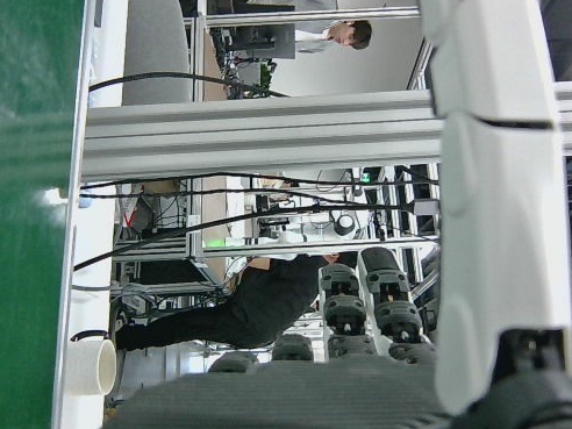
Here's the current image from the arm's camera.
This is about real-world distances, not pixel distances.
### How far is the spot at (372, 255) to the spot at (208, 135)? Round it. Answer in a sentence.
That's roughly 38 cm.

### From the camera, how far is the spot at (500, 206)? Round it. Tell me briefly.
Approximately 7 cm.

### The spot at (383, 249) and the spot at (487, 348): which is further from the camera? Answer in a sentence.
The spot at (383, 249) sits farther back.

